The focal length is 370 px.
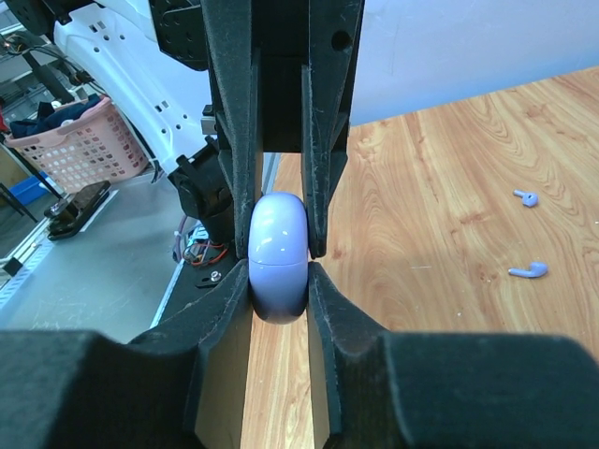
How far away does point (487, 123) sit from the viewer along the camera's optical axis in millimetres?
582

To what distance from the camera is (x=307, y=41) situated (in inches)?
6.33

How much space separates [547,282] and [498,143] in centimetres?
26.1

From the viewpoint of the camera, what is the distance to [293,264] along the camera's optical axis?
0.406 ft

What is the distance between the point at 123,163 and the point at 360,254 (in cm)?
63.3

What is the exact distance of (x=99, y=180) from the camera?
85.9 centimetres

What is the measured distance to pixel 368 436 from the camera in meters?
0.04

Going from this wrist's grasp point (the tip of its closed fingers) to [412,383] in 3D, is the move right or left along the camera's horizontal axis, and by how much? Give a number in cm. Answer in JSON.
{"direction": "right", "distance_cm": 1.6}

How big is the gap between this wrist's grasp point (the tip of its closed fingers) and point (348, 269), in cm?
30.0

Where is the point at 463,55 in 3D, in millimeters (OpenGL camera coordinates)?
(299, 299, -647)

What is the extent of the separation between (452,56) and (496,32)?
0.07m

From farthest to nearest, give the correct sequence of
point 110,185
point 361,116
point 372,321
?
point 110,185 > point 361,116 > point 372,321

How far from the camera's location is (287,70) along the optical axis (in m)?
0.17

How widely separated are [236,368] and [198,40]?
9.51 inches

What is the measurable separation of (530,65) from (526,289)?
497 mm

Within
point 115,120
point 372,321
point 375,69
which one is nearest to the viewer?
point 372,321

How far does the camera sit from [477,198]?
1.512 feet

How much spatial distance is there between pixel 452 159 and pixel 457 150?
1.04 inches

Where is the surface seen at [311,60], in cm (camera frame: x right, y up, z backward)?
(0.6, 6.2, -13.9)

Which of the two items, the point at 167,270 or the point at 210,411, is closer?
the point at 210,411

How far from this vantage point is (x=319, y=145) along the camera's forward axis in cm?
13.7

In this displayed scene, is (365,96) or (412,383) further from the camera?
(365,96)

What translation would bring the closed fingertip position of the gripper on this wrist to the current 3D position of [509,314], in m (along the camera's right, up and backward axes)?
(0.204, -0.066, -0.185)

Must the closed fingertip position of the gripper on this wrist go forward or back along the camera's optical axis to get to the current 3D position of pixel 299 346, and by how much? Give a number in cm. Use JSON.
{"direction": "forward", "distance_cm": 23.0}

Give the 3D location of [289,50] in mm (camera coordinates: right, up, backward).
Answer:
(-3, 77, -163)

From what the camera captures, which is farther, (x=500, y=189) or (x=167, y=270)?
(x=167, y=270)

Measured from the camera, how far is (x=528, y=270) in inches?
14.06
